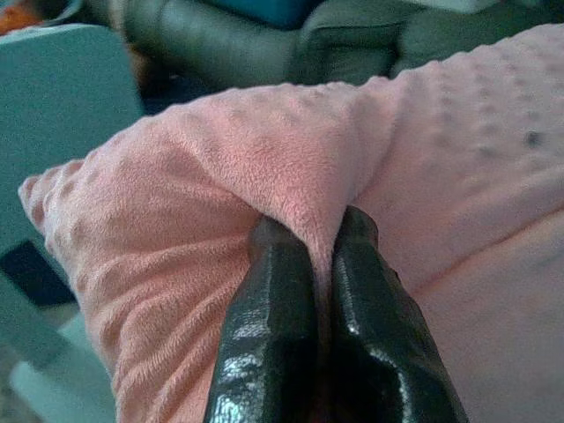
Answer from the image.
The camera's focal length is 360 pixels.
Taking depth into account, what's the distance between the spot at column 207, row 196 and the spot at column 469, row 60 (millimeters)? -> 187 mm
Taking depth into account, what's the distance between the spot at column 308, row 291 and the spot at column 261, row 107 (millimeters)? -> 82 mm
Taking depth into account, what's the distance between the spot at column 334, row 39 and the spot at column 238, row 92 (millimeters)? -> 736 mm
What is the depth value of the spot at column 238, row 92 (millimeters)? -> 149 mm
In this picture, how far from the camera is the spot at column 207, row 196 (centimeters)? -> 11 cm
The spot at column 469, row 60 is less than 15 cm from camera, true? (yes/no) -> No
